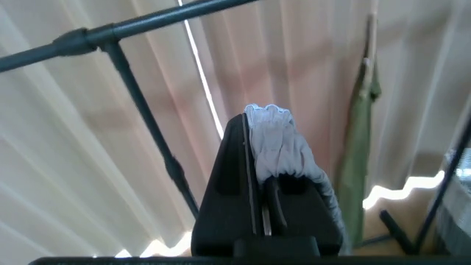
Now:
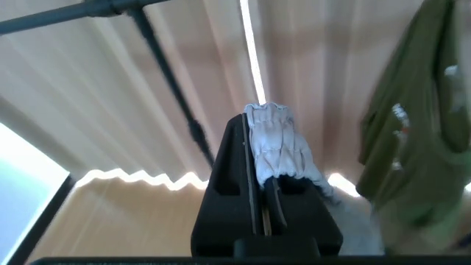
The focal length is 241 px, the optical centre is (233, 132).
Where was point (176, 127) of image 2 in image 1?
[136, 188]
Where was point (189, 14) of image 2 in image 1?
[143, 65]
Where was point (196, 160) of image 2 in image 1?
[163, 223]
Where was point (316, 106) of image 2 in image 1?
hidden
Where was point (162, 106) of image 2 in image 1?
[118, 166]
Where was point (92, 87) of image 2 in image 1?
[30, 160]
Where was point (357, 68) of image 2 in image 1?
[299, 92]
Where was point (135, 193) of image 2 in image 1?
out of view
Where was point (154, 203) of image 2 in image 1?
out of view
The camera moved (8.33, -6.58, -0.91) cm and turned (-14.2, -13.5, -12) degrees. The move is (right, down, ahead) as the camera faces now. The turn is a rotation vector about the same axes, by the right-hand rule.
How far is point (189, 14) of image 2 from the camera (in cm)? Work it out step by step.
In image 1: (143, 65)
Lens distortion: small
Without the rotation = (143, 65) rotated by (14.2, 13.5, 12) degrees = (220, -13)
Disparity in x = 220 - 189 = 31 px
Pixels from centre = 220 - 233 = -13 px
Depth = (focal length * move right - pixels from centre * move ahead) / disparity = (241 * 8.33 - (-13) * (-0.91)) / 31 = (2007.53 - 11.83) / 31 = 1995.7 / 31 = 64.4 cm
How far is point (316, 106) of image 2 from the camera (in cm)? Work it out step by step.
In image 1: hidden, so can't triangulate
Depth: about 81.5 cm
